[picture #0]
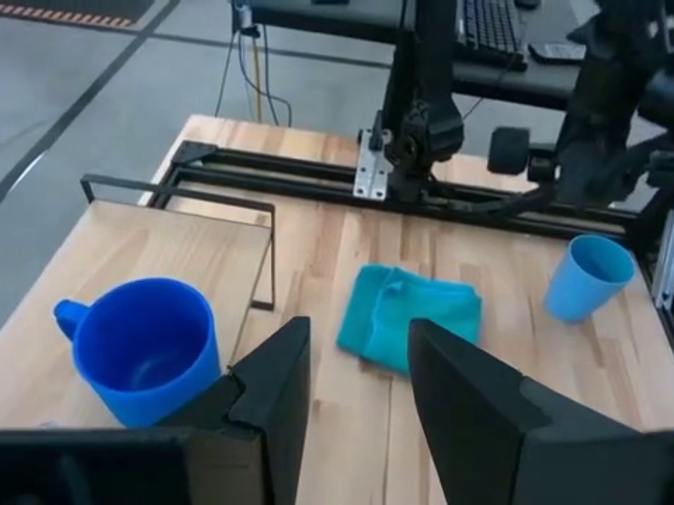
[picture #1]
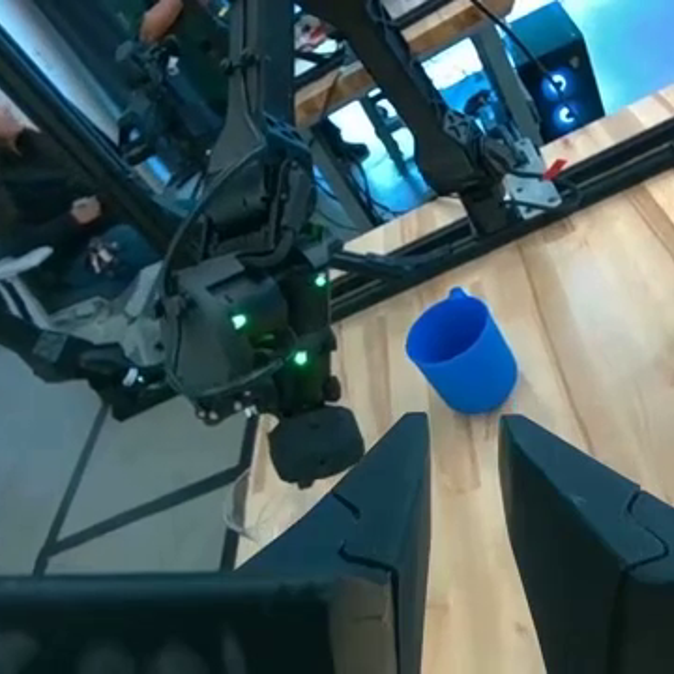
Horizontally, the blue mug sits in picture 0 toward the left.
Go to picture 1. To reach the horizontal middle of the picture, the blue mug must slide left.
